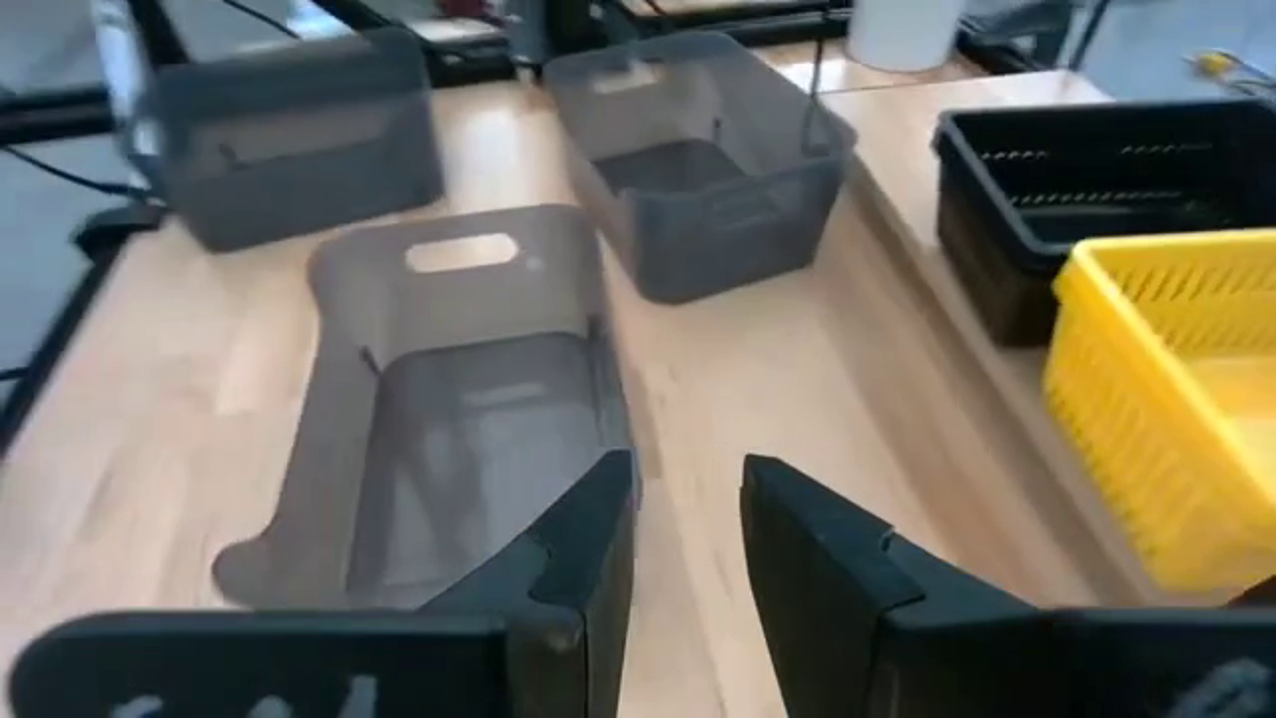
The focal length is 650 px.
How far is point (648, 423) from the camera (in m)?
0.334
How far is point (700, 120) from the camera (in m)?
0.518
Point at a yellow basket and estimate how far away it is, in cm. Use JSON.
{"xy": [1149, 389], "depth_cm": 20.1}
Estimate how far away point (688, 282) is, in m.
0.380
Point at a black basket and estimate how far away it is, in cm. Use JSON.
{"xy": [1061, 176], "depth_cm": 33.3}
